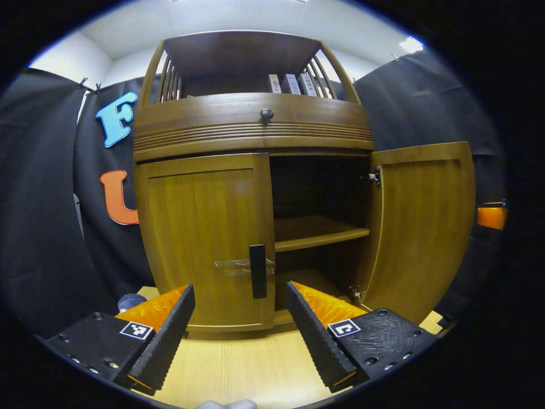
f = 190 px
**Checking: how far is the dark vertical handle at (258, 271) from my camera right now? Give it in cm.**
33.4 centimetres

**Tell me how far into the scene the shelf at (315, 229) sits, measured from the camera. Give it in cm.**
47.4 centimetres

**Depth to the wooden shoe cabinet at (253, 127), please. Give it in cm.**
31.7 centimetres

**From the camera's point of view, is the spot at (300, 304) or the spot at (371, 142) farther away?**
the spot at (371, 142)

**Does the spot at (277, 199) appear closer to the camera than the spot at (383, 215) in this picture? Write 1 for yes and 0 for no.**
0

